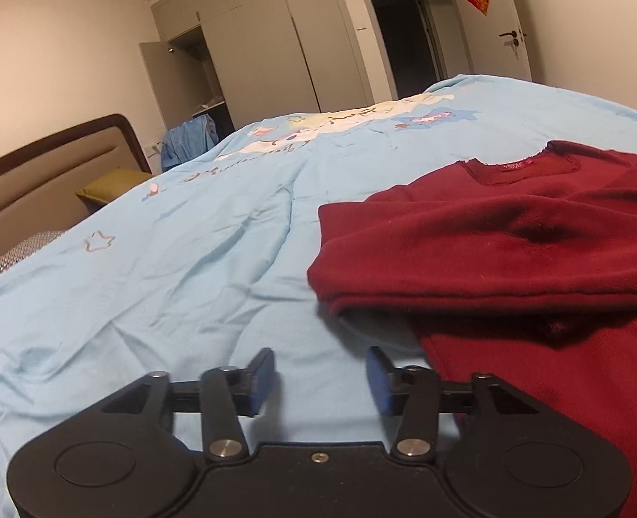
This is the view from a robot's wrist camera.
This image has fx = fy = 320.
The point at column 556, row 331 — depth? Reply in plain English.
The estimated depth of the point at column 556, row 331 from the camera is 13.2 centimetres.

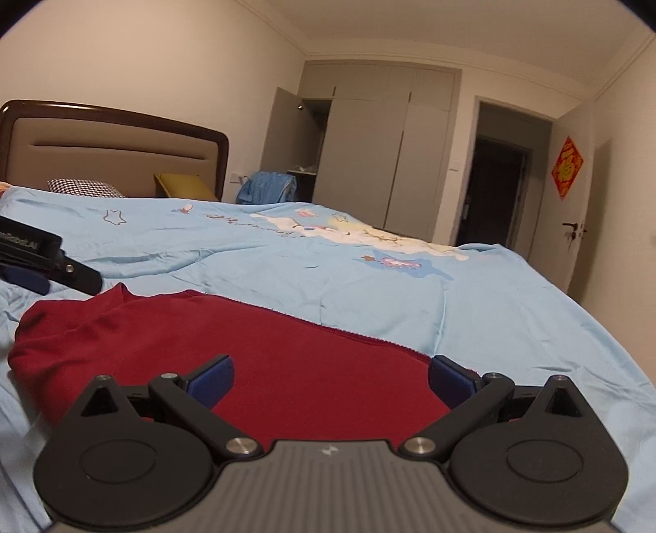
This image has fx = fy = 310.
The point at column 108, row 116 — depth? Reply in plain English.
The estimated depth of the point at column 108, row 116 from the camera is 122.6 centimetres.

